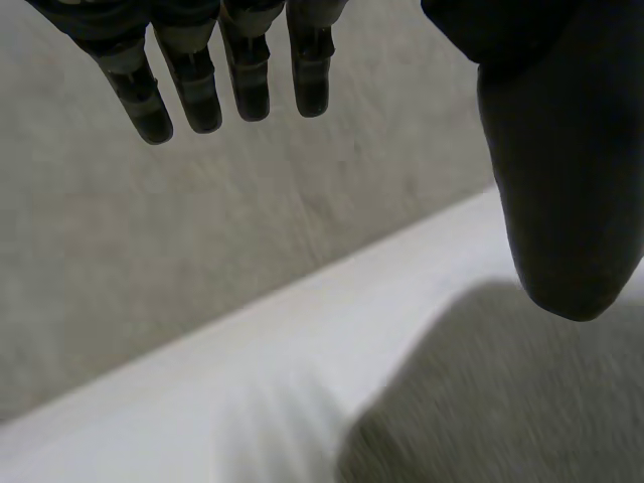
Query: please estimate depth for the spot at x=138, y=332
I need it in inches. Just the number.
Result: 23.7
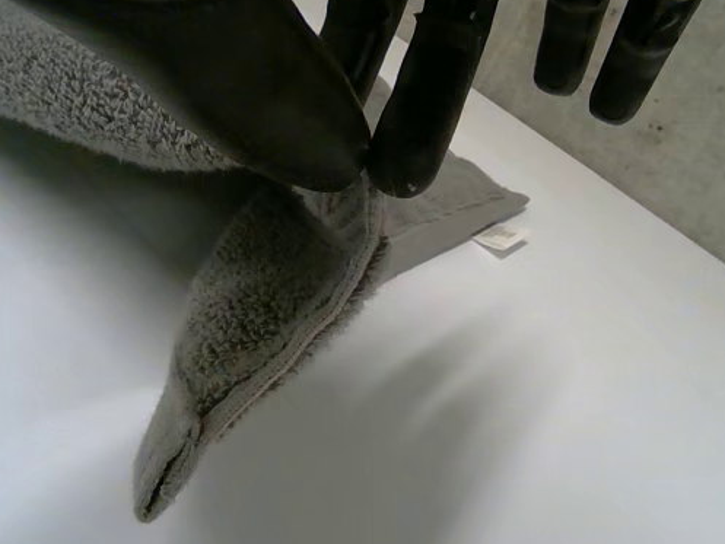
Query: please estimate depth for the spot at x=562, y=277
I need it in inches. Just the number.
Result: 17.2
